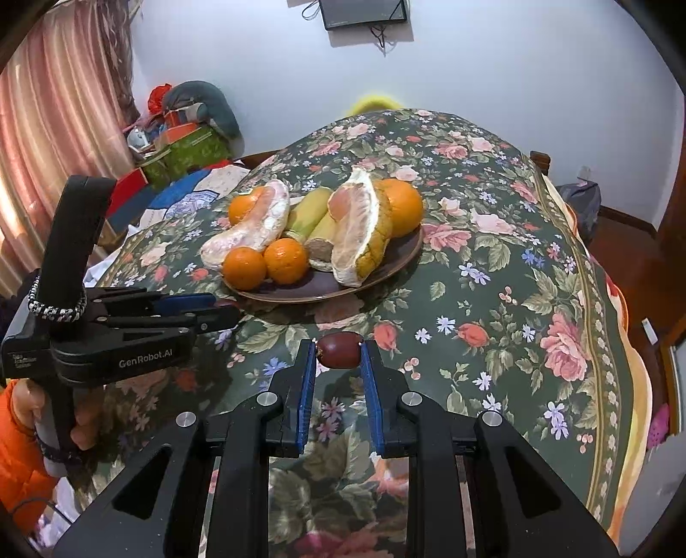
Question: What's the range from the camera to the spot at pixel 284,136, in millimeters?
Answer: 1413

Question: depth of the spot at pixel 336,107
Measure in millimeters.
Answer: 1209

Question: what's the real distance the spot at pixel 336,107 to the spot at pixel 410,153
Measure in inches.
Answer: 42.9

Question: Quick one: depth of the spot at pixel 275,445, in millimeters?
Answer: 66

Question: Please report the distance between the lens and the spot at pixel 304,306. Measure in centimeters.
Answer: 20.7

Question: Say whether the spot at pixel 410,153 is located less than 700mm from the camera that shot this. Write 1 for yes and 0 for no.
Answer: 1

